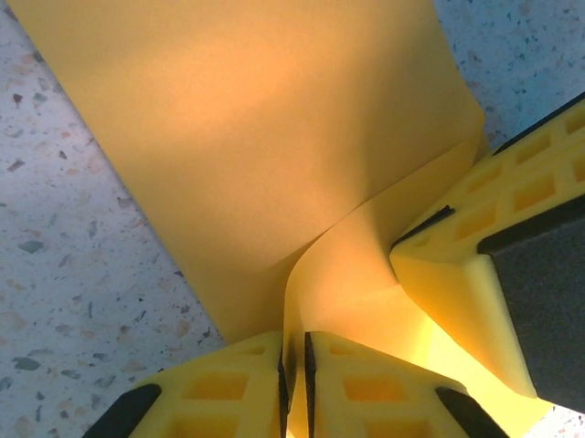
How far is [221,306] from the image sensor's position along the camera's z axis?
89 millimetres

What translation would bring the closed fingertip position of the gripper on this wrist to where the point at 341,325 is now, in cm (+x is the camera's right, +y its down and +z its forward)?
(1.2, -0.5, 0.3)

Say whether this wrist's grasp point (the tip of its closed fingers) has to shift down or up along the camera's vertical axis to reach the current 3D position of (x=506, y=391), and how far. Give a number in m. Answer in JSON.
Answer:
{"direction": "down", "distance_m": 0.023}

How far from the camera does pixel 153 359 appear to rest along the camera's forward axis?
8.6 centimetres

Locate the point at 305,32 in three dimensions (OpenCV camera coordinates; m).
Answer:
(0.003, -0.047, 0.089)

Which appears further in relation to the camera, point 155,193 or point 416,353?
point 416,353

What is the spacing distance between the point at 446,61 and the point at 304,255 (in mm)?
68

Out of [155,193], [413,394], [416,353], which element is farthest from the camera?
[416,353]

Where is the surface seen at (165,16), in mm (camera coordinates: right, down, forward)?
(-29, -46, 80)

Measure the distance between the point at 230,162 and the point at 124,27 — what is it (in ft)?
0.123

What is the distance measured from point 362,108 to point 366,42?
0.017 m

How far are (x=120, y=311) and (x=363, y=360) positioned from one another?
57mm

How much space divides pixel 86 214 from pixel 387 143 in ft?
0.253

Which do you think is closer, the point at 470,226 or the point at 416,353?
the point at 470,226

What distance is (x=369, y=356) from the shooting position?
7.3 centimetres

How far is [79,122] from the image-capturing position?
7.8 cm

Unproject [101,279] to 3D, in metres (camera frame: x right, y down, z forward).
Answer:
(-0.044, 0.014, 0.082)

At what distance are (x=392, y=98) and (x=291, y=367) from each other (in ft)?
0.246

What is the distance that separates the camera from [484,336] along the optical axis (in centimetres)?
6.9

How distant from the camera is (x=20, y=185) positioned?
0.250ft

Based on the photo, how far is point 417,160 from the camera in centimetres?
10.0

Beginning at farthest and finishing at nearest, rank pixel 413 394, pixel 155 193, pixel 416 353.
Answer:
pixel 416 353 > pixel 155 193 > pixel 413 394

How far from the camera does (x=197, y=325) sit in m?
0.088

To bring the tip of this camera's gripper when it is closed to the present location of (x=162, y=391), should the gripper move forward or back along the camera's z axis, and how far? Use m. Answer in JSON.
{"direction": "back", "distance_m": 0.032}

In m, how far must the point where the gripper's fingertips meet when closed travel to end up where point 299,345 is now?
0.002

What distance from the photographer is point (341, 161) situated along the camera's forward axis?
0.094 m
